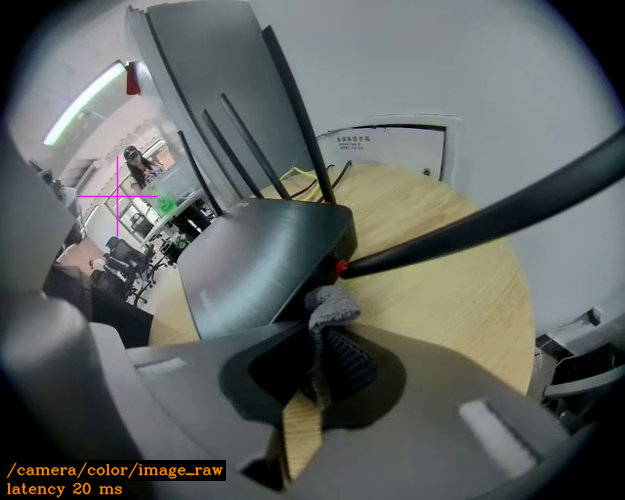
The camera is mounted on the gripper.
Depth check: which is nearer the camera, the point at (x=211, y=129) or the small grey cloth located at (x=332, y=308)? In this photo, of the point at (x=211, y=129) and the small grey cloth located at (x=332, y=308), the one closer to the camera is the small grey cloth located at (x=332, y=308).
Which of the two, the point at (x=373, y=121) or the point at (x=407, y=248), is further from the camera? When the point at (x=373, y=121) and the point at (x=407, y=248) are compared by camera distance, the farther is the point at (x=373, y=121).
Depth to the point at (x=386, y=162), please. The point at (x=386, y=162) sits 271 mm from the camera.
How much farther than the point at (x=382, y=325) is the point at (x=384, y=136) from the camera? Measured from the camera, the point at (x=384, y=136) sits behind the point at (x=382, y=325) by 137 mm.
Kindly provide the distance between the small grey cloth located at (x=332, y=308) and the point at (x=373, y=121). Straight-line distance, the small grey cloth located at (x=332, y=308) to the point at (x=373, y=121): 353 mm.
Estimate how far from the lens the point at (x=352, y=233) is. Looking through the camera, the point at (x=352, y=233) is about 133 mm away.
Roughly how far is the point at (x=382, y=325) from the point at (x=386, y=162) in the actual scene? The point at (x=382, y=325) and the point at (x=386, y=162) sit about 312 mm from each other.
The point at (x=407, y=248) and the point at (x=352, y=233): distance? Measured point to point, the point at (x=407, y=248) and the point at (x=352, y=233) are 71 mm apart.
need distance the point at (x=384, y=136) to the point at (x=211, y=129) Going straight from the point at (x=384, y=136) to the point at (x=211, y=129) covers 316 mm.
